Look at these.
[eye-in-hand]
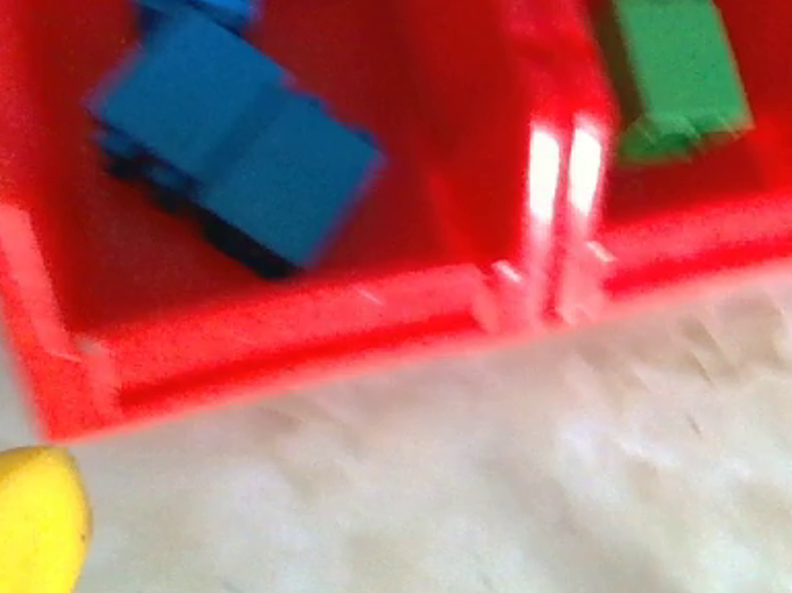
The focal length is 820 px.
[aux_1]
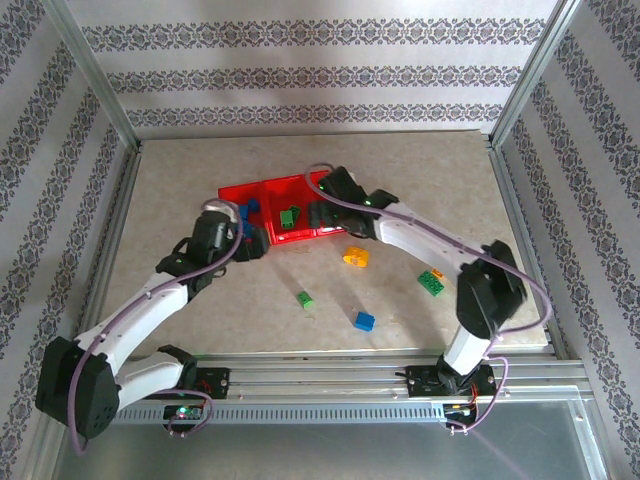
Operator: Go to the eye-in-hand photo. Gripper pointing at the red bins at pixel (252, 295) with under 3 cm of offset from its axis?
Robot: no
